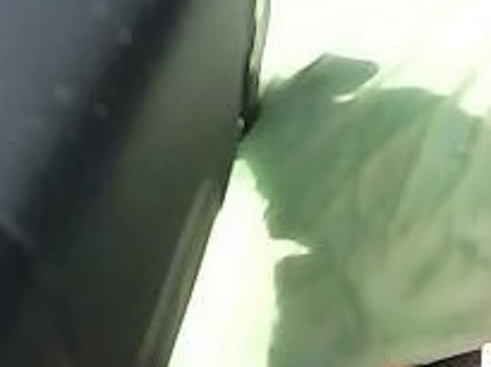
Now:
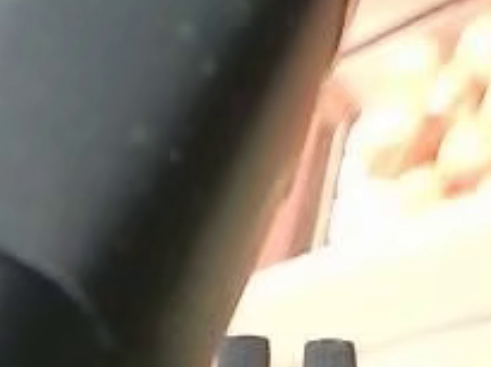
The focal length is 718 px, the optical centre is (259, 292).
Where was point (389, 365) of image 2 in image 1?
out of view
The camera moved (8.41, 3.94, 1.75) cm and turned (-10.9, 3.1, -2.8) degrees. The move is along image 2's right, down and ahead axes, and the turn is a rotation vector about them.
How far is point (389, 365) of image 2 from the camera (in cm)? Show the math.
Same point in image 1: out of view, so can't triangulate
Depth by eye ≈ 47.0 cm
